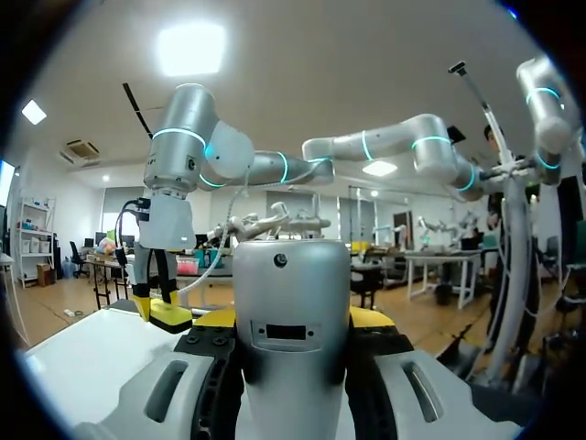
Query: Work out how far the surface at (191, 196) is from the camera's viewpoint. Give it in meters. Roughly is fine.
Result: Approx. 4.5 meters.
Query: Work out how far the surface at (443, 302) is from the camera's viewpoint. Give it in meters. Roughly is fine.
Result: Approx. 2.2 meters.
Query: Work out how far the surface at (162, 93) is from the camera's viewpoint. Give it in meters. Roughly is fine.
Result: Approx. 1.4 meters.
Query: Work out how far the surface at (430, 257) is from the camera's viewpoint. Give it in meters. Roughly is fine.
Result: Approx. 2.6 meters.
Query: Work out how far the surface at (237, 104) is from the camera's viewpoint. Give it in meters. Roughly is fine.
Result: Approx. 2.0 meters.
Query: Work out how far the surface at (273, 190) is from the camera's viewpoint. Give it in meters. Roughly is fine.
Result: Approx. 5.2 meters.
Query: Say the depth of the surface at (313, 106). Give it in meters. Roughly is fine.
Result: Approx. 2.1 meters.
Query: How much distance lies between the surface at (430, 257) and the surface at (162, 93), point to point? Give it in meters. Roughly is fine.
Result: Approx. 4.4 meters.
